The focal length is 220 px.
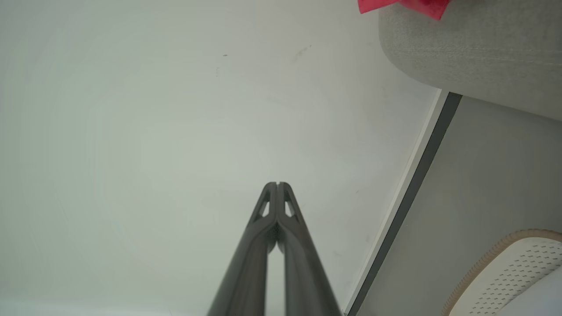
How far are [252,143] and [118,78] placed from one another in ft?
1.11

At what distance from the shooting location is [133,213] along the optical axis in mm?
659

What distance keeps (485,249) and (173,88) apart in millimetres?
801

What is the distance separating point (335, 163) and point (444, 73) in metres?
0.38

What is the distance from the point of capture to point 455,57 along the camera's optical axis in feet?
0.68

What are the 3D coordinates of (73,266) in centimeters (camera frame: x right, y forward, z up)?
(-74.9, 75.6, -33.7)

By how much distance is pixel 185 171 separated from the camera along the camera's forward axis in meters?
0.60

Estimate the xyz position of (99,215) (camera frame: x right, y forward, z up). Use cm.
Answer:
(-55.6, 65.6, -12.7)

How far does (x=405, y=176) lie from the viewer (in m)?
0.64

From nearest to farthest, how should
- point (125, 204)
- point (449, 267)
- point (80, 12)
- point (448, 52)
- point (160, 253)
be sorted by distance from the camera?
point (448, 52) → point (80, 12) → point (449, 267) → point (125, 204) → point (160, 253)

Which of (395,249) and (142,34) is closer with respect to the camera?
(142,34)

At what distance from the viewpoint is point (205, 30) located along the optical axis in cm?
44.3

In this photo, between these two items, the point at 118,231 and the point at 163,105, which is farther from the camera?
the point at 118,231

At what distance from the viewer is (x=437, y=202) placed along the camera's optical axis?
0.59m

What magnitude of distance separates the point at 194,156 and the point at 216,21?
1.047ft

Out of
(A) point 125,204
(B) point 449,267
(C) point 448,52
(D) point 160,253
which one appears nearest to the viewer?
(C) point 448,52

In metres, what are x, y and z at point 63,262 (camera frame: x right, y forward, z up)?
(-0.780, 0.746, -0.321)

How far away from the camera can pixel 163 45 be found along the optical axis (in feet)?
1.48

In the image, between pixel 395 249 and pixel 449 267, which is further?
pixel 395 249

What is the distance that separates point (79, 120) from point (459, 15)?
0.74m

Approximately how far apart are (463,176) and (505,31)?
0.49 meters

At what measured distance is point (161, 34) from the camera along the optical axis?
1.451 feet

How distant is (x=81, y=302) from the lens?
0.86 meters
